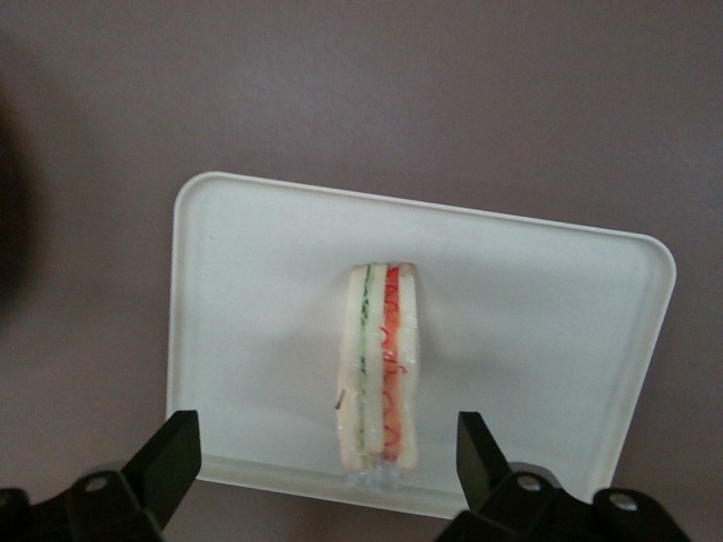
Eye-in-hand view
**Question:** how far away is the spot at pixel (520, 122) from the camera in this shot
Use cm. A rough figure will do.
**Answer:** 31 cm

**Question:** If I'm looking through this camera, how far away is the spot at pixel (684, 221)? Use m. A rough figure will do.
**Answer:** 0.32 m

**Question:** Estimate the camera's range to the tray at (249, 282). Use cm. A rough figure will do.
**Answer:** 35 cm

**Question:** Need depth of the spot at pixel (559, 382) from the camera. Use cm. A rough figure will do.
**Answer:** 35 cm

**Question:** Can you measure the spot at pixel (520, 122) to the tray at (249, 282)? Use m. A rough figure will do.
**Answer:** 0.24 m

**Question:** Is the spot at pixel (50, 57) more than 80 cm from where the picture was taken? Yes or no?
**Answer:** no

